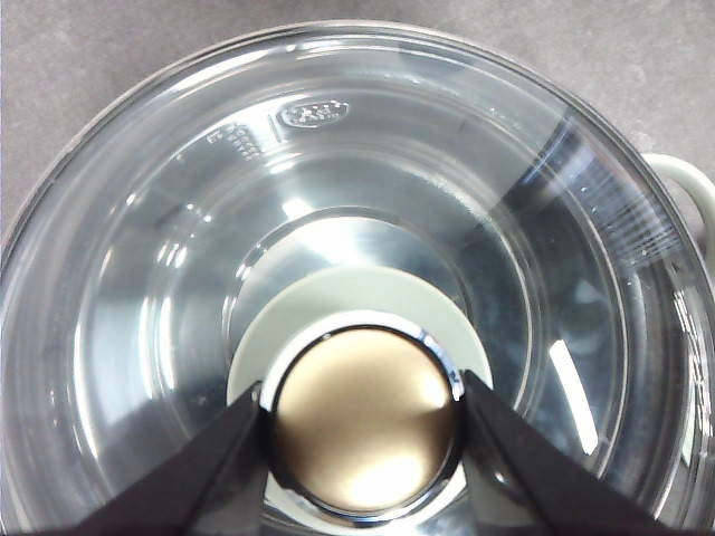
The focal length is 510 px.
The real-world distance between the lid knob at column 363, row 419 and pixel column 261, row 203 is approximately 15.9 centimeters.
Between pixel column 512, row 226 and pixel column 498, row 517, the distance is 19.0 centimeters.
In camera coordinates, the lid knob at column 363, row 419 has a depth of 10.5 centimeters.
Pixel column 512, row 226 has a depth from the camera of 24.5 centimeters.
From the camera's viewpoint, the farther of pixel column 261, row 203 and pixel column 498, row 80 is pixel column 261, row 203.
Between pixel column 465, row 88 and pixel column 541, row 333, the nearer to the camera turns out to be pixel column 465, row 88.
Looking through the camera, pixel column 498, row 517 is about 7.0 centimeters away.
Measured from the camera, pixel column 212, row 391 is 26.0 centimeters away.
